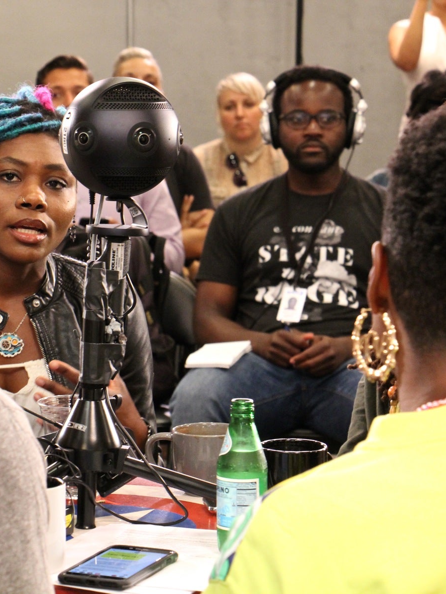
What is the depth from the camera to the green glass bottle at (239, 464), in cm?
254.0
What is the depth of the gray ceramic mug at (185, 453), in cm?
272.7
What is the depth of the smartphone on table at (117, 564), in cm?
245.3
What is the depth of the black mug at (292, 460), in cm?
261.3
